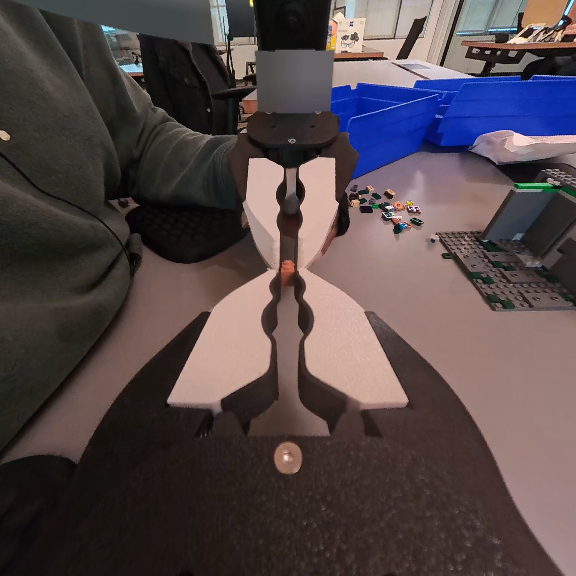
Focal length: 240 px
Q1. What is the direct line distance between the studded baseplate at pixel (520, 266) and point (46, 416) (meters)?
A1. That's roughly 0.448 metres.

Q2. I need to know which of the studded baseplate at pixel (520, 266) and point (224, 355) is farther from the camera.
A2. The studded baseplate at pixel (520, 266).

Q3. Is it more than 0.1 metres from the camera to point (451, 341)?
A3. yes

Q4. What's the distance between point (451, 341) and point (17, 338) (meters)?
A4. Around 0.311 metres.

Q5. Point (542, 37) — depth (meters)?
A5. Close to 2.119 metres.

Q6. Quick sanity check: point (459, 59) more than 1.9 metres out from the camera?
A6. yes

